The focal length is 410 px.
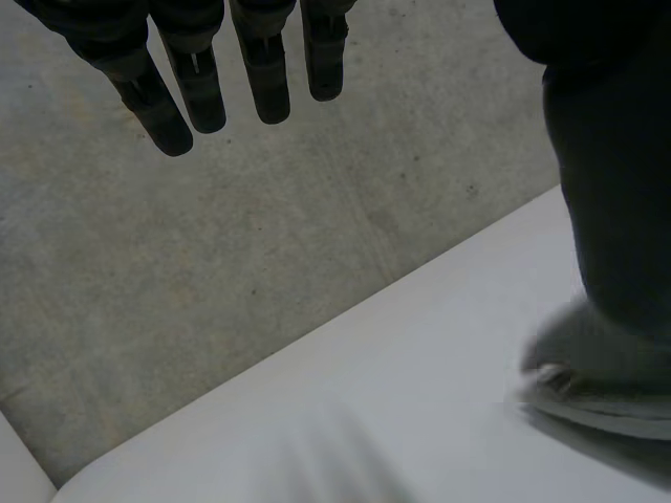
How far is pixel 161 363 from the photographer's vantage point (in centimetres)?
60.0

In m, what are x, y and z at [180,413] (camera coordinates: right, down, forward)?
(-0.225, 0.229, 0.591)

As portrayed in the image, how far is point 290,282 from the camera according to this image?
65.0cm

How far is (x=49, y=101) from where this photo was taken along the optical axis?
0.543m

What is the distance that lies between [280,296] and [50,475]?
0.395m

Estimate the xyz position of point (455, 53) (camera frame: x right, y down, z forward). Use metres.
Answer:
(0.208, -0.352, 0.714)

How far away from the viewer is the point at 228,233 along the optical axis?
61.9cm

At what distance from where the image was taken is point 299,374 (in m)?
0.549

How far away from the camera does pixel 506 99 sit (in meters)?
0.750

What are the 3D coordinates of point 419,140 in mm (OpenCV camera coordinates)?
(143, -195, 703)

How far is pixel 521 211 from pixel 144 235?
0.631 meters

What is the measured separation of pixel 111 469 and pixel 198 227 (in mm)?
336

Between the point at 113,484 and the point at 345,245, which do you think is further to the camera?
the point at 345,245

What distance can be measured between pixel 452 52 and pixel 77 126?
0.603m

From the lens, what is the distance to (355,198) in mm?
675

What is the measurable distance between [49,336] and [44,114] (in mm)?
299

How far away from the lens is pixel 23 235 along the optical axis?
21.38 inches

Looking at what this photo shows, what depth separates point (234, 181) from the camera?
0.618m

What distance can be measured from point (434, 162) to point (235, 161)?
0.337 meters

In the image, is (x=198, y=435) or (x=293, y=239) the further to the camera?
(x=293, y=239)
